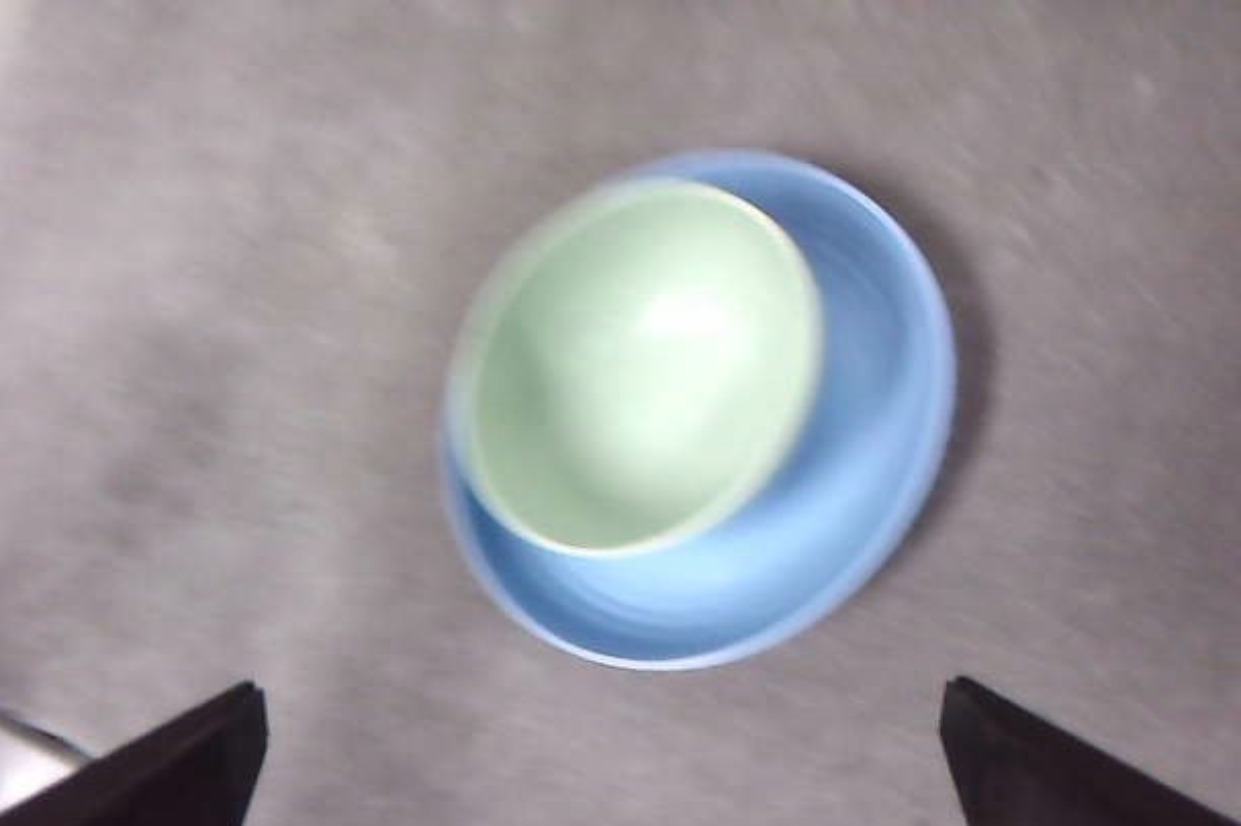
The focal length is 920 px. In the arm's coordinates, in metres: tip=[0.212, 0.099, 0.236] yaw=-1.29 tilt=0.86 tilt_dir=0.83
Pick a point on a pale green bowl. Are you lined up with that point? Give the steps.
Pale green bowl: at (634, 383)
Spot straight below the gripper: (941, 768)
Gap right in the picture ≈ -0.099 m
Gap up in the picture ≈ 0.149 m
Picture right, in the arm's axes = (cos(yaw), sin(yaw)) = (cos(-1.29), sin(-1.29)) = (0.277, -0.961)
Picture up, in the arm's axes = (-sin(yaw), cos(yaw)) = (0.961, 0.277)
Move = gap right * picture right + gap up * picture up = -0.099 * (0.277, -0.961) + 0.149 * (0.961, 0.277) = (0.116, 0.136) m
Target = tip + move = (0.212, 0.099) + (0.116, 0.136) = (0.328, 0.235) m
Distance to move = sqrt(0.116^2 + 0.136^2) = 0.179 m
Lined up (within 0.02 m)? 0.179 >= 0.02, so no
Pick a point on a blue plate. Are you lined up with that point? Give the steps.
Blue plate: at (716, 598)
Spot straight below the gripper: (941, 768)
Gap right in the picture ≈ -0.069 m
Gap up in the picture ≈ 0.059 m
Picture right, in the arm's axes = (cos(yaw), sin(yaw)) = (cos(-1.29), sin(-1.29)) = (0.277, -0.961)
Picture up, in the arm's axes = (-sin(yaw), cos(yaw)) = (0.961, 0.277)
Move = gap right * picture right + gap up * picture up = -0.069 * (0.277, -0.961) + 0.059 * (0.961, 0.277) = (0.038, 0.083) m
Target = tip + move = (0.212, 0.099) + (0.038, 0.083) = (0.250, 0.182) m
Distance to move = sqrt(0.038^2 + 0.083^2) = 0.091 m
Lined up (within 0.02 m)? 0.091 >= 0.02, so no
